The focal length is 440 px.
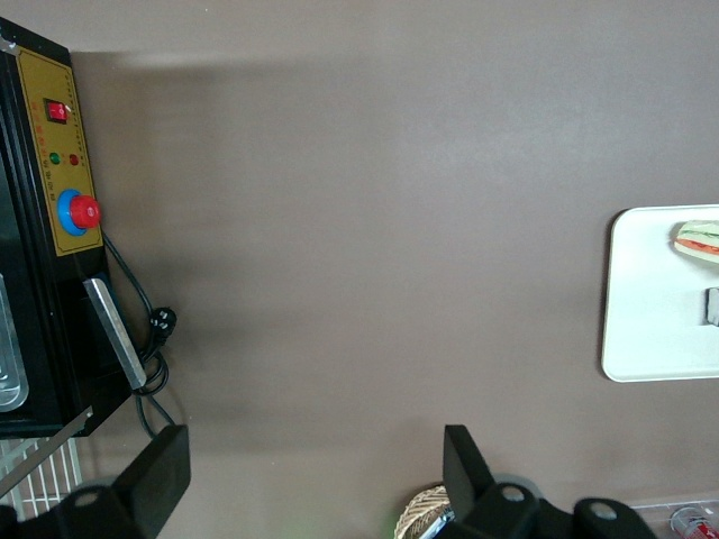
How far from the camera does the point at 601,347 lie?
645 millimetres

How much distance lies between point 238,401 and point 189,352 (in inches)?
4.08

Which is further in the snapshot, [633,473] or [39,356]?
[633,473]

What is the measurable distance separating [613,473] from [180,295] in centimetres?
72.3

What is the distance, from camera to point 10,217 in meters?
0.441

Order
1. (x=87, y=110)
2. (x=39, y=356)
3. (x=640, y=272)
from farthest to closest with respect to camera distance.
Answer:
(x=640, y=272) → (x=87, y=110) → (x=39, y=356)

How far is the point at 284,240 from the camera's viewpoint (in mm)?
602

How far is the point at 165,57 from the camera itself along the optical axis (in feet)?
1.820

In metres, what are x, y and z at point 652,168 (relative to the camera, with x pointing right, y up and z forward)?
(0.394, 0.145, 0.590)

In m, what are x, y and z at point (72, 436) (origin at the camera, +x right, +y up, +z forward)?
(-0.334, -0.185, 0.498)

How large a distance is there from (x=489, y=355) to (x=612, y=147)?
13.10 inches

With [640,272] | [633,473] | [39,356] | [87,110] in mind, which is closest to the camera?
[39,356]

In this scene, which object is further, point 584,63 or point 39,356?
point 584,63

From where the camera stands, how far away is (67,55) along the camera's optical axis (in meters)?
0.536

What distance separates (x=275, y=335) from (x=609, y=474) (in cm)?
57.2

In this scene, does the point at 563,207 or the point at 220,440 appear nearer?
the point at 563,207

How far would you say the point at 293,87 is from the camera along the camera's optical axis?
564 mm

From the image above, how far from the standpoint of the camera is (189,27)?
1.797ft

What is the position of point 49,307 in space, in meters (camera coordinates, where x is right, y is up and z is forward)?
(-0.341, -0.035, 0.472)

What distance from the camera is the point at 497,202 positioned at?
1.955 ft

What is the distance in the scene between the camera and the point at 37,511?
66.2 centimetres

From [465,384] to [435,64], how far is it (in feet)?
1.478

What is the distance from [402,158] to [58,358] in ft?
1.553
